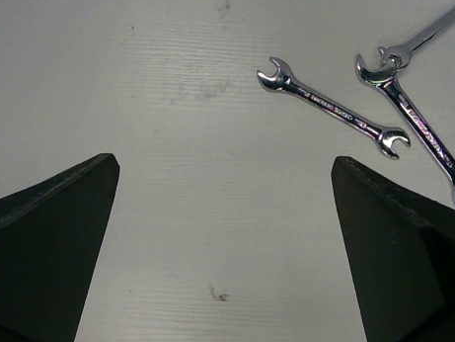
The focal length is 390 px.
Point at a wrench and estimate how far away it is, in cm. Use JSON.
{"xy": [284, 81], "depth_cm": 36.6}
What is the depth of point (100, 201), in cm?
13.3
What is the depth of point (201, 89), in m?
0.370
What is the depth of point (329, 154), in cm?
36.0
